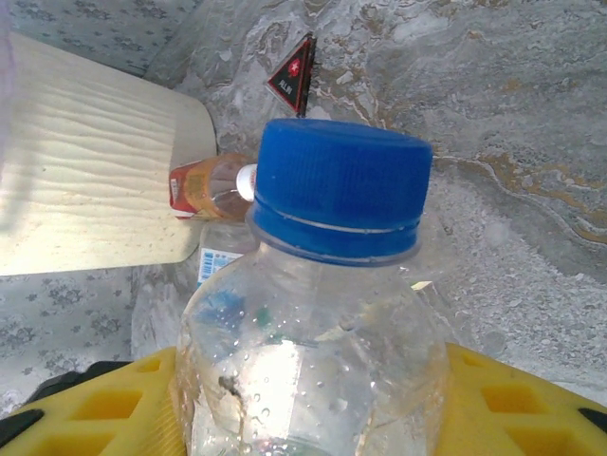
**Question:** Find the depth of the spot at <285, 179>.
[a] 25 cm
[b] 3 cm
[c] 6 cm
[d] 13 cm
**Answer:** [c] 6 cm

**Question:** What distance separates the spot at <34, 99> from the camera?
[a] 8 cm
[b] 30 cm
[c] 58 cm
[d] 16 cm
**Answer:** [b] 30 cm

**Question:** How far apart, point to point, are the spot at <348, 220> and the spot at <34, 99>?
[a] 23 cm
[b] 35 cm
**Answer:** [b] 35 cm

